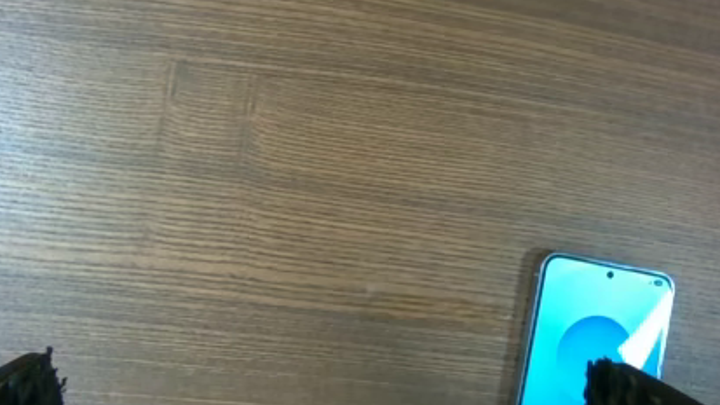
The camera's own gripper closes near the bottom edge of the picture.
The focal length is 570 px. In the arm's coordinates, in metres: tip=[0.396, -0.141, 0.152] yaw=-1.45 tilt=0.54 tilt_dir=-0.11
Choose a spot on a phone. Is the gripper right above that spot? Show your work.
Phone: at (602, 309)
Going straight down, the gripper lands at: (282, 286)
Gap right in the picture ≈ 0.156 m
Gap up in the picture ≈ -0.012 m
Picture right, in the arm's axes = (cos(yaw), sin(yaw)) = (cos(-1.45), sin(-1.45)) = (0.121, -0.993)
Picture up, in the arm's axes = (-sin(yaw), cos(yaw)) = (0.993, 0.121)
Move = gap right × picture right + gap up × picture up = 0.156 × (0.121, -0.993) + (-0.012) × (0.993, 0.121) = (0.007, -0.156) m
Target = tip + move = (0.396, -0.141) + (0.007, -0.156) = (0.403, -0.297) m
Length of the move = √(0.007² + (-0.156)²) = 0.156 m
Lined up (within 0.02 m)? 0.156 ≥ 0.02, so no
